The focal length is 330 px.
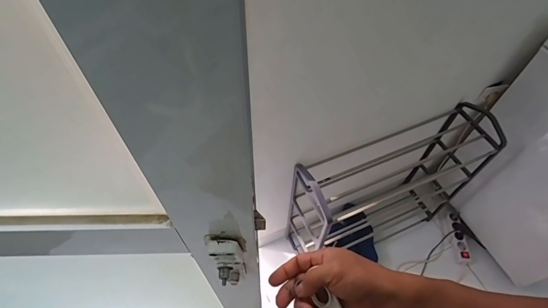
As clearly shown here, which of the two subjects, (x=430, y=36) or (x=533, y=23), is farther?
(x=430, y=36)

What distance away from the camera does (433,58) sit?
1.19 metres

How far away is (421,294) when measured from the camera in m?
0.33

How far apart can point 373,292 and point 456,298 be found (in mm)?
82

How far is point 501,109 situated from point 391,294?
103.0 cm

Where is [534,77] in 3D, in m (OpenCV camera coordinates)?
(0.742, -0.219, 0.926)

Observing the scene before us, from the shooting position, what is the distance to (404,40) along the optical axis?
128.8cm

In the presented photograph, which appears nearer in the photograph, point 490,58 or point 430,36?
point 490,58

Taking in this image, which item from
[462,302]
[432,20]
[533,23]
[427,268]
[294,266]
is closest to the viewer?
[462,302]

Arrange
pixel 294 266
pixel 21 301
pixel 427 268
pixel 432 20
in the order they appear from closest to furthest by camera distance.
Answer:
pixel 294 266 → pixel 21 301 → pixel 432 20 → pixel 427 268

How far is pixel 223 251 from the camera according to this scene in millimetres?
317

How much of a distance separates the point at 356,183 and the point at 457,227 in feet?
1.64

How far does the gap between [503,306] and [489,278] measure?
1233 mm

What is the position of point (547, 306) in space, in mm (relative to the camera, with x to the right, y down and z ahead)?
(269, 150, 320)

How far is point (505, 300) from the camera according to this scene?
328 mm

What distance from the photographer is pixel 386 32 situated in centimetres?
136.3

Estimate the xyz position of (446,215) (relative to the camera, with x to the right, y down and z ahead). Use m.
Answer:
(0.758, 0.270, 1.428)

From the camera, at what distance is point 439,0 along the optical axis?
3.339 feet

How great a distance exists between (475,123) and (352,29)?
0.70 meters

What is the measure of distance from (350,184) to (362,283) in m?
1.02

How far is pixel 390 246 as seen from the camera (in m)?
1.41

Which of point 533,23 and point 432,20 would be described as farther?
point 432,20

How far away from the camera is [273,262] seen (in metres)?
1.35
